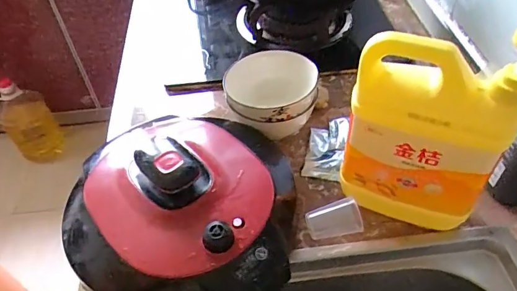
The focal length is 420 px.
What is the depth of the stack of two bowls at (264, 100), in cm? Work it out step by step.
Edges: (222, 85), (318, 85)
Physical size: about 13.5 cm
Size in the image = 318 - 222 = 96 px
Depth = focal length * physical size / size in the image = 420 * 13.5 / 96 = 59.1 cm
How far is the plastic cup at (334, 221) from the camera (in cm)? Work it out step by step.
Edges: (306, 224), (360, 213)
Physical size: about 6.5 cm
Size in the image = sqrt((360 - 306)^2 + (224 - 213)^2) = 55 px
Depth = focal length * physical size / size in the image = 420 * 6.5 / 55 = 49.6 cm
